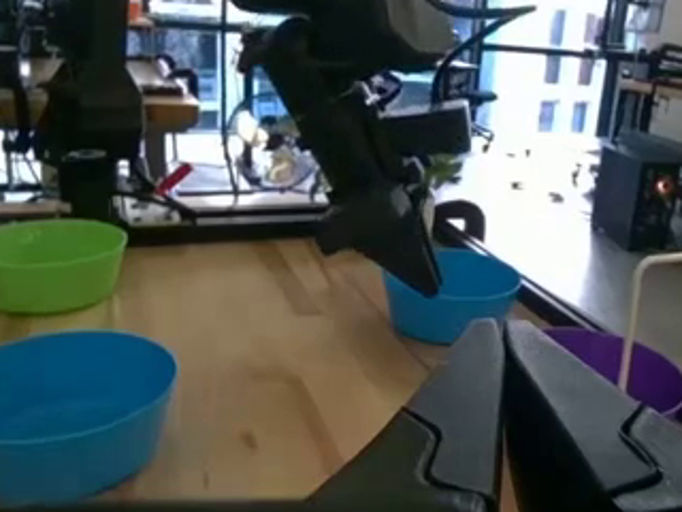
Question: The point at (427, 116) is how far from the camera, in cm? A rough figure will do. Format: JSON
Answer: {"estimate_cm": 47}

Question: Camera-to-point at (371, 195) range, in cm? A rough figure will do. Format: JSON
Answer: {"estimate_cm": 42}

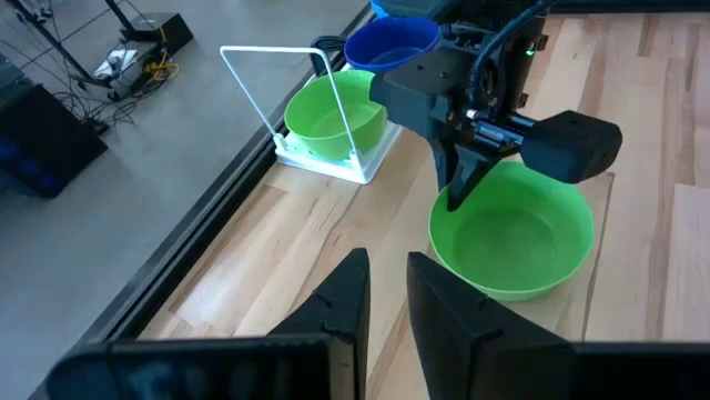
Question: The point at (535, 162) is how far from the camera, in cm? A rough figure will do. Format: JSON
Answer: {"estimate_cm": 22}

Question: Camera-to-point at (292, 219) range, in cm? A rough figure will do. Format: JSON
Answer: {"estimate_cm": 39}

